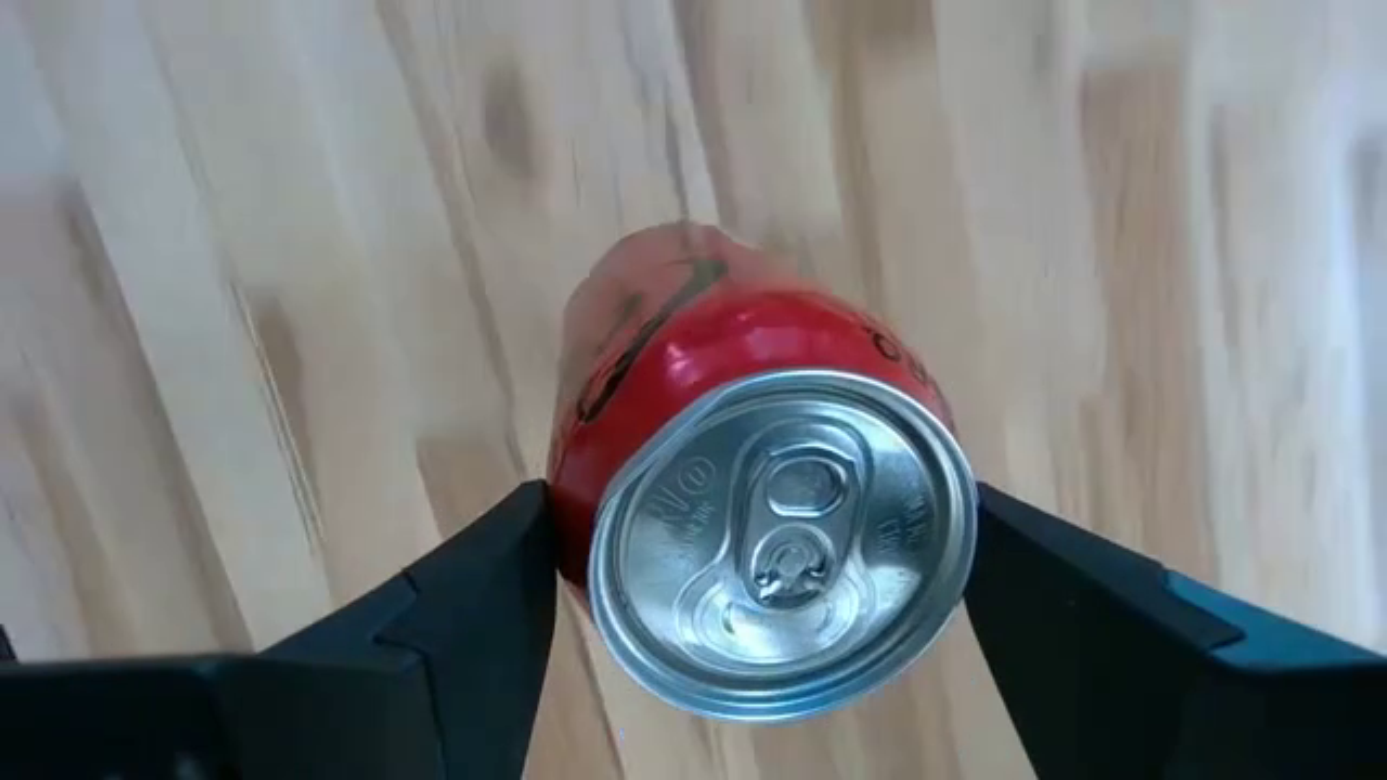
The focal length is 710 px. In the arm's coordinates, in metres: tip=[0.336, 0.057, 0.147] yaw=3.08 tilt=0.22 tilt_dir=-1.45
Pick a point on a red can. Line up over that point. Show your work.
Red can: at (716, 349)
Where the gripper would land: (775, 511)
Offset right in the image ≈ -0.009 m
Offset up in the image ≈ 0.027 m
Image right, in the arm's axes = (cos(yaw), sin(yaw)) = (cos(3.08), sin(3.08)) = (-0.998, 0.062)
Image up, in the arm's axes = (-sin(yaw), cos(yaw)) = (-0.062, -0.998)
Move = offset right × image right + offset up × image up = -0.009 × (-0.998, 0.062) + 0.027 × (-0.062, -0.998) = (0.007, -0.028) m
Target = tip + move = (0.336, 0.057) + (0.007, -0.028) = (0.343, 0.029) m
Length of the move = √(0.007² + (-0.028)²) = 0.029 m
Lined up already (within 0.02 m)? 0.029 ≥ 0.02, so no
